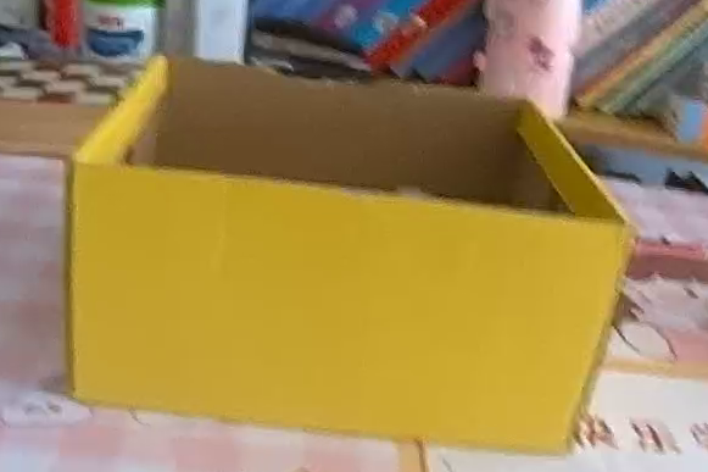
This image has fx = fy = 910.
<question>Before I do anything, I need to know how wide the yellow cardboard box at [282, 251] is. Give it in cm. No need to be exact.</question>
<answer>About 23 cm.</answer>
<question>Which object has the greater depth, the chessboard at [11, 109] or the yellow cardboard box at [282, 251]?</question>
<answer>The chessboard sits farther back.</answer>
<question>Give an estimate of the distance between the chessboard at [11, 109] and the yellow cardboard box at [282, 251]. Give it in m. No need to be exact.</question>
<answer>About 0.40 m apart.</answer>
